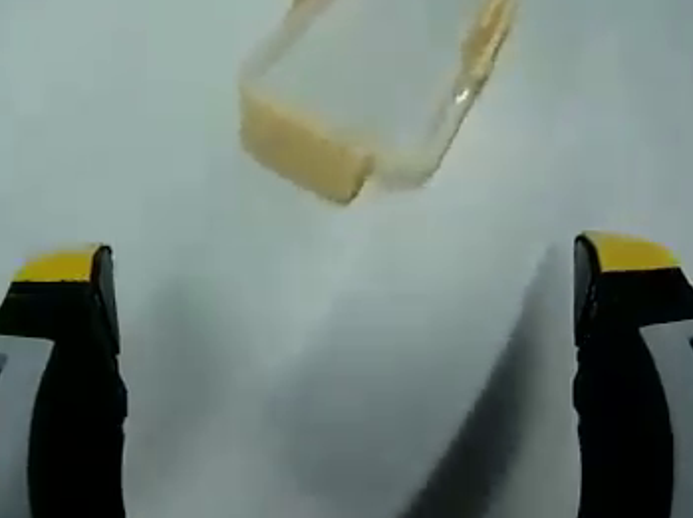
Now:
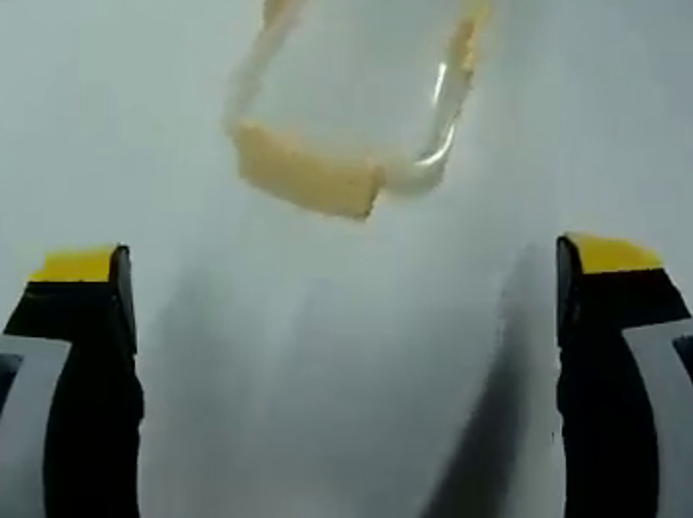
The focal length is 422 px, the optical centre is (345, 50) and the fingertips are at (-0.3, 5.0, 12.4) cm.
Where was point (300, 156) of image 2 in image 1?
[301, 136]
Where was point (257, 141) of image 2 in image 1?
[264, 118]
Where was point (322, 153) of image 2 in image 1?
[322, 136]
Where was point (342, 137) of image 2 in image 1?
[344, 122]
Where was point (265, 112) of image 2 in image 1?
[276, 90]
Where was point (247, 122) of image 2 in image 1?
[258, 98]
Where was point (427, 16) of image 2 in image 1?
[453, 17]
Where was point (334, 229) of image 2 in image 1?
[322, 209]
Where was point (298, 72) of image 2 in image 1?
[317, 56]
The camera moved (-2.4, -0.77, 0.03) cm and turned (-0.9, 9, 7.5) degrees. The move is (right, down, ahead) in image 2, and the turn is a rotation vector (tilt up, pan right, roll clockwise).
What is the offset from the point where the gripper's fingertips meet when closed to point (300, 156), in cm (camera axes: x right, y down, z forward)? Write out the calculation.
In image 1: (301, 136)
Lens distortion: small
Corrected for the turn = (301, 136) rotated by (0.9, -9, -7.5) degrees = (244, 141)
Shift in x = 244 - 300 = -56 px
Pixels from centre = 244 - 345 = -101 px
Depth = (focal length * move right - pixels from centre * move ahead) / shift = (422 * (-2.4) - (-101) * 0.03) / (-56) = (-1012.8 - (-3.03)) / (-56) = -1009.77 / (-56) = 18.0 cm
Right of the camera = (x - centre x) * depth / focal length = (300 - 345) * 18.0 / 422 = -1.9 cm
Down from the camera = (y - centre y) * depth / focal length = (156 - 50) * 18.0 / 422 = 4.5 cm
Offset = (right, down, depth) - fingertips = (-1.9, 4.5, 18.0) - (-0.3, 5.0, 12.4) = (-1.6, -0.5, 5.6) cm
Between the fingers? no
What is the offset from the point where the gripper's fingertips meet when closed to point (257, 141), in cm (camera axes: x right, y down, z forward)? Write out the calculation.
In image 1: (264, 118)
Lens distortion: small
Corrected for the turn = (264, 118) rotated by (0.9, -9, -7.5) degrees = (203, 129)
Shift in x = 203 - 257 = -54 px
Pixels from centre = 203 - 345 = -142 px
Depth = (focal length * move right - pixels from centre * move ahead) / shift = (422 * (-2.4) - (-142) * 0.03) / (-54) = (-1012.8 - (-4.26)) / (-54) = -1008.54 / (-54) = 18.7 cm
Right of the camera: about -4.0 cm
Down from the camera: about 4.2 cm
Offset = (right, down, depth) - fingertips = (-4.0, 4.2, 18.7) - (-0.3, 5.0, 12.4) = (-3.7, -0.8, 6.3) cm
Between the fingers? no
